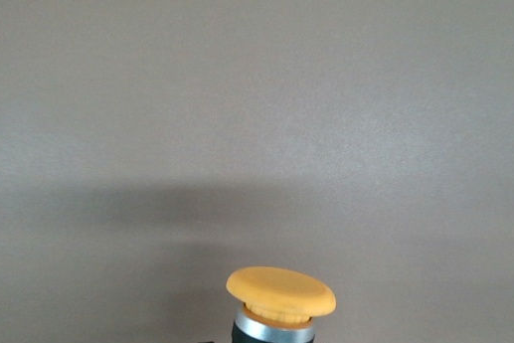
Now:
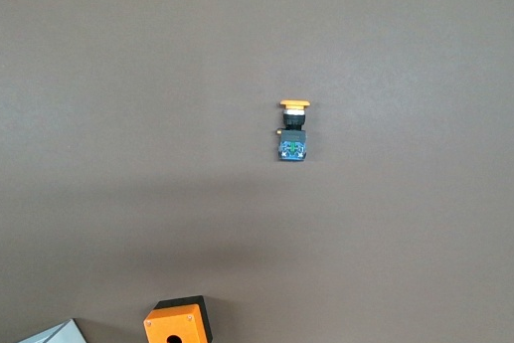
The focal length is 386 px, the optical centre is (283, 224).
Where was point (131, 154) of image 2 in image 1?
[19, 312]
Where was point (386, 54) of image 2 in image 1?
[502, 151]
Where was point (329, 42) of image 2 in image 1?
[400, 126]
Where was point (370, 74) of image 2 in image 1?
[472, 185]
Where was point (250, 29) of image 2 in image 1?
[252, 96]
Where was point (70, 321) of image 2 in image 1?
out of view
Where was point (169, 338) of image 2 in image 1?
out of view
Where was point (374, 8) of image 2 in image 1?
[485, 70]
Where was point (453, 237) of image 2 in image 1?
out of view
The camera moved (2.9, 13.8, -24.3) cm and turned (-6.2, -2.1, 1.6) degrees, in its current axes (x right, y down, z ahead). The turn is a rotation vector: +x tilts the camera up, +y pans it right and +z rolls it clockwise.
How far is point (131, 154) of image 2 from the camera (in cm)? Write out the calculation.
In image 1: (19, 312)
Lens distortion: small
With the camera's turn undone = (19, 312) rotated by (6.2, 2.1, -1.6) degrees = (46, 274)
Disparity in y = 274 − 154 = 120 px
Pixels from centre = 274 − 224 = 50 px
Depth = (focal length × move down − pixels from centre × move ahead) ÷ disparity = (386 × 13.8 − 50 × (-24.3)) ÷ 120 = (5326.8 − (-1215)) ÷ 120 = 6541.8 ÷ 120 = 54.5 cm
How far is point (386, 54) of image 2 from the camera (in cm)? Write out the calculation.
In image 1: (502, 151)
Lens distortion: small
With the camera's turn undone = (502, 151) rotated by (6.2, 2.1, -1.6) degrees = (525, 98)
Disparity in x = 525 − 386 = 139 px
Pixels from centre = 525 − 283 = 242 px
Depth = (focal length × move right − pixels from centre × move ahead) ÷ disparity = (386 × 2.9 − 242 × (-24.3)) ÷ 139 = (1119.4 − (-5880.6)) ÷ 139 = 7000 ÷ 139 = 50.4 cm
